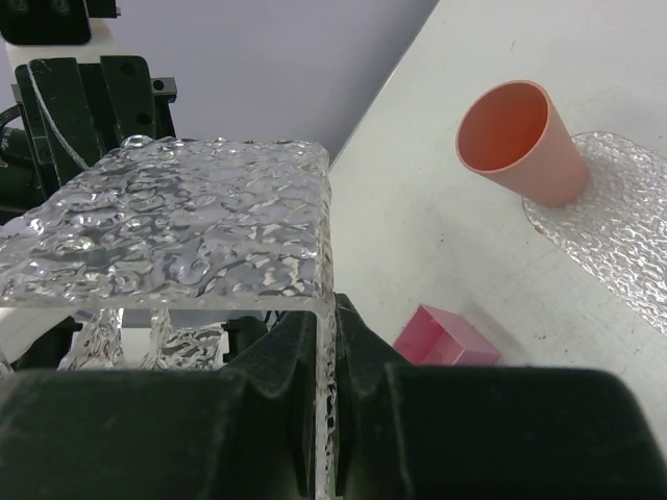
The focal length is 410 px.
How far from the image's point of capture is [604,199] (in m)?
0.399

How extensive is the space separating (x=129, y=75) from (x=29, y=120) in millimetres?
54

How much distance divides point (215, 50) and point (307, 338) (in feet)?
2.099

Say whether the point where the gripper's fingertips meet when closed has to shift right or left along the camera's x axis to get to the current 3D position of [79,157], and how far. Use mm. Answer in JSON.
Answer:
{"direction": "left", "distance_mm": 117}

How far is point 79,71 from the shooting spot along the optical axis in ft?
0.671

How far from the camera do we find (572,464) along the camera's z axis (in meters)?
0.029

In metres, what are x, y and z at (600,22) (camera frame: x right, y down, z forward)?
(0.296, -0.249, 0.446)

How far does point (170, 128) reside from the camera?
0.819 ft

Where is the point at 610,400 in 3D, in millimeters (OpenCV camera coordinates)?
(22, 12, 32)

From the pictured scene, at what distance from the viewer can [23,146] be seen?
0.261 meters

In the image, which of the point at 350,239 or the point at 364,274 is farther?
the point at 350,239

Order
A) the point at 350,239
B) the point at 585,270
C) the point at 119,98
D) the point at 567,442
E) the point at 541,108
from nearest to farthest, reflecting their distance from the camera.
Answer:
the point at 567,442 < the point at 119,98 < the point at 541,108 < the point at 585,270 < the point at 350,239

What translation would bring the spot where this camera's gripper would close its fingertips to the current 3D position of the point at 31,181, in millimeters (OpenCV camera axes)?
(-191, -62, 113)

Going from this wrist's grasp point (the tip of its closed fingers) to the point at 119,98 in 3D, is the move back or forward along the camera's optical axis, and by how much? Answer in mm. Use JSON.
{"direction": "forward", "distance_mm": 57}

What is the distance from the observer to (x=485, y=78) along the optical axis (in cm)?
54.8

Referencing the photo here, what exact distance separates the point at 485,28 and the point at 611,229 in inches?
13.61

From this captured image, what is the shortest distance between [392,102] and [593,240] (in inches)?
15.76

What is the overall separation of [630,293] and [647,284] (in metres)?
0.015

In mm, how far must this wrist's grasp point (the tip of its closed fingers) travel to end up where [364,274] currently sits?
485

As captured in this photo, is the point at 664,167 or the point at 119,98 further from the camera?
the point at 664,167

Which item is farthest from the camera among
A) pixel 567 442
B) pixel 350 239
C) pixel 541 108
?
pixel 350 239

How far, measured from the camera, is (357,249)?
0.658m

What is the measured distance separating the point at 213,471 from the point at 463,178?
543mm

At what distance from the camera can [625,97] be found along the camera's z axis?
0.407 m

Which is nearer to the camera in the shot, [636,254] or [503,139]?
[636,254]

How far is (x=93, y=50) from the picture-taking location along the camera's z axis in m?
0.224

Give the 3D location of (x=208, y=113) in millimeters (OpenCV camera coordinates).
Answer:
(-203, -225, 678)
